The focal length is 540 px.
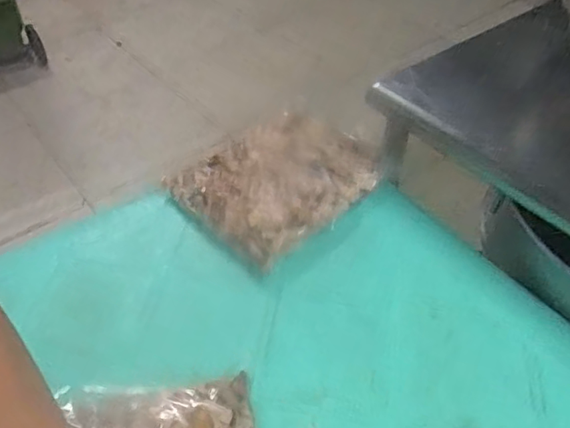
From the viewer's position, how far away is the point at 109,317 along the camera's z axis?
712 mm

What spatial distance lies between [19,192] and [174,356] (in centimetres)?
158.3

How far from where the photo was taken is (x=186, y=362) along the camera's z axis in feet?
2.218

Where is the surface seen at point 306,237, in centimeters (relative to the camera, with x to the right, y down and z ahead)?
(2.8, 3.2, 74.0)

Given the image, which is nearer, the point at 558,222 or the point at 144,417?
the point at 144,417

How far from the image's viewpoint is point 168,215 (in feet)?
2.699

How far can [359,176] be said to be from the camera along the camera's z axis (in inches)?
32.59

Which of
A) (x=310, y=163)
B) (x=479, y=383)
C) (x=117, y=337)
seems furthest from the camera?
(x=310, y=163)

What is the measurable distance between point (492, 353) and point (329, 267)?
0.227 meters

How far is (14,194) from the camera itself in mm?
1980

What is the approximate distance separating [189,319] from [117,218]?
21.8 cm

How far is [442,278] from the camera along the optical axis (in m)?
0.734

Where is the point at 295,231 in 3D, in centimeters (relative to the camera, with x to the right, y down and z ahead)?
(1.3, 2.4, 73.8)

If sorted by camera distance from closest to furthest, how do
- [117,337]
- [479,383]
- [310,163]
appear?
1. [479,383]
2. [117,337]
3. [310,163]

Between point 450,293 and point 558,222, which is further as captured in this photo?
point 450,293

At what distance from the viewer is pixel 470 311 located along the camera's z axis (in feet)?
2.287

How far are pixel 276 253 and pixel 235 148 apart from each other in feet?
0.704

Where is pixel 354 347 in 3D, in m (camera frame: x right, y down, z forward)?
(0.085, 0.166, 0.667)

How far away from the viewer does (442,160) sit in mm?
777

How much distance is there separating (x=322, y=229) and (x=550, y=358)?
1.044 ft

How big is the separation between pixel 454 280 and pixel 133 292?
17.12 inches

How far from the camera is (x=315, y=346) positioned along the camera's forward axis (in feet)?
2.189

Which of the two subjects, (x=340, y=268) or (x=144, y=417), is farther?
(x=340, y=268)
